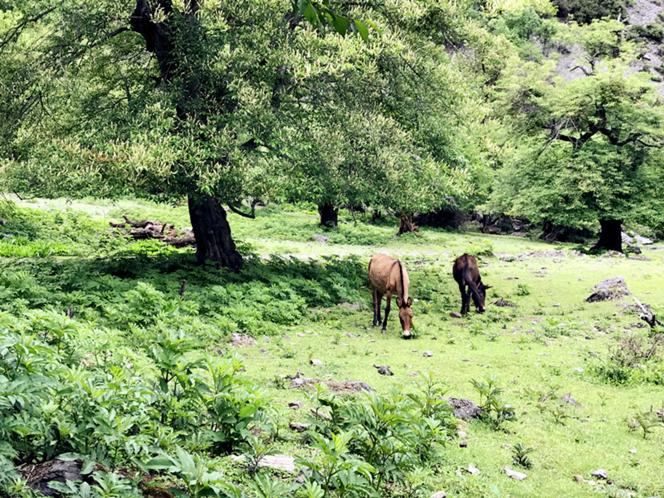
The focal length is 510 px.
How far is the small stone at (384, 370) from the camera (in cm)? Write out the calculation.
Edge pixels: (373, 364), (393, 374)
Actual size ≈ 41.8 cm
Apparent size = √((393 - 373)² + (374 - 364)²) = 22 px
Distance = focal length × actual size / apparent size = 510 × 41.8 / 22 = 969.0 cm
